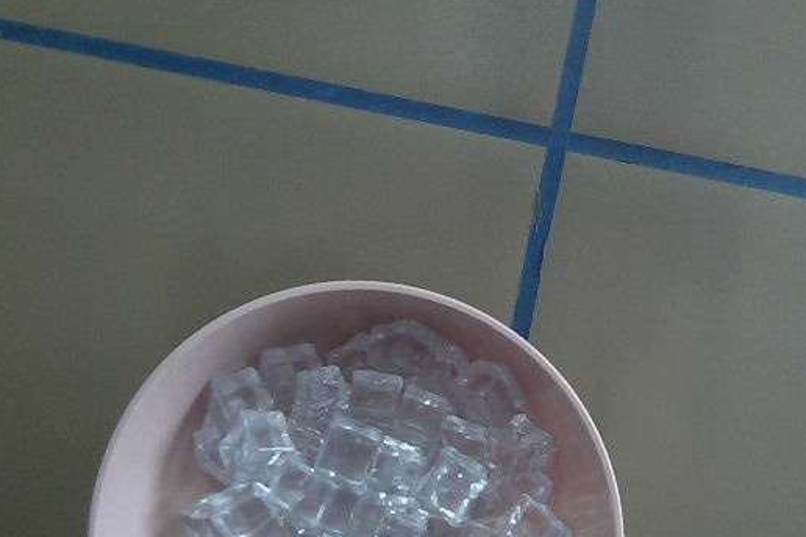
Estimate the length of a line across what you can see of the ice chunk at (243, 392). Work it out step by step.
True size ≈ 2.5 cm
Edges: (209, 410), (263, 382)
Apparent size = √((263 - 209)² + (410 - 382)²) = 61 px
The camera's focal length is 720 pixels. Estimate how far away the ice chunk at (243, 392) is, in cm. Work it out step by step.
Depth = focal length × true size / apparent size = 720 × 2.5 / 61 = 29.5 cm
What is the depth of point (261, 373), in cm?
31.7
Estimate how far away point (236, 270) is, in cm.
36.8
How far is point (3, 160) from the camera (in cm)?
36.7
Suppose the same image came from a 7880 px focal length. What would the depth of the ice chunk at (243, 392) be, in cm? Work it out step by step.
Depth = focal length × true size / apparent size = 7880 × 2.5 / 61 = 323.0 cm
